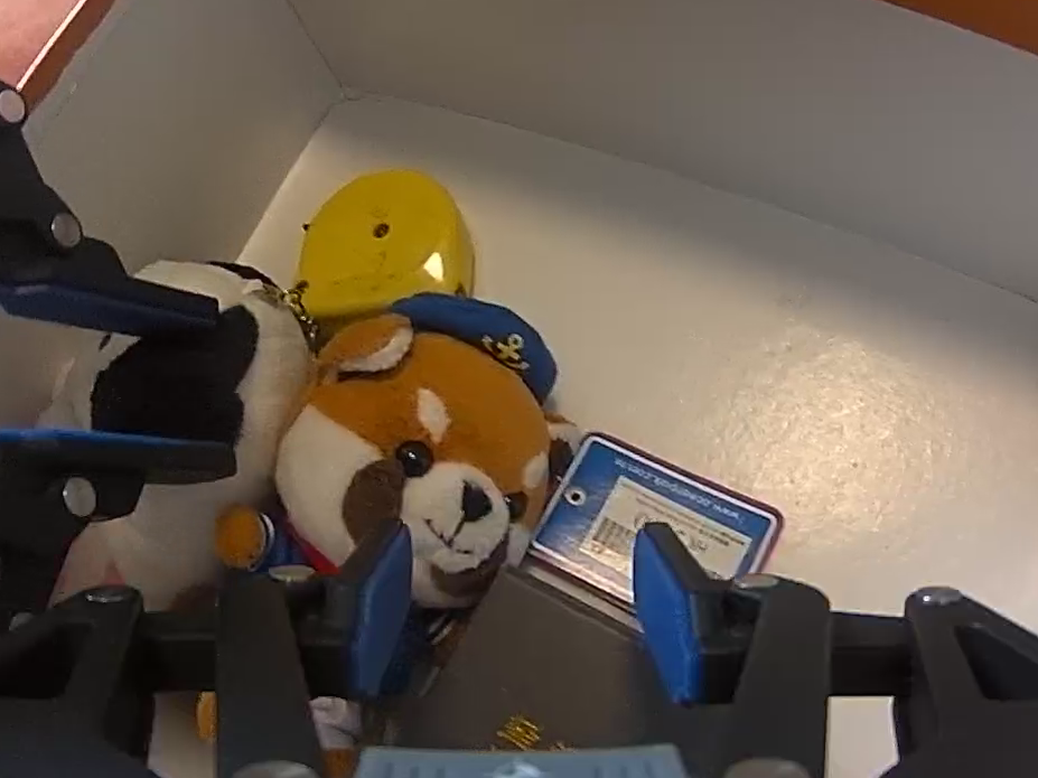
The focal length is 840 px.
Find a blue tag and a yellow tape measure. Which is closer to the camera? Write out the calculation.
Blue tag: at (616, 499), depth ~ 21.7 cm
Yellow tape measure: at (380, 249), depth ~ 24.0 cm
Comparison: 21.7 < 24.0
Answer: blue tag
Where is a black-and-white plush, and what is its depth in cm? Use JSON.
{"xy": [179, 371], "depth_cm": 16.8}
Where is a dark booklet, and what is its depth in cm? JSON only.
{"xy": [538, 694], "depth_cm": 17.9}
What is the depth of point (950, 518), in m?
0.200
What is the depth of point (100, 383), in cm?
16.8
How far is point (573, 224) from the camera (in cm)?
25.2
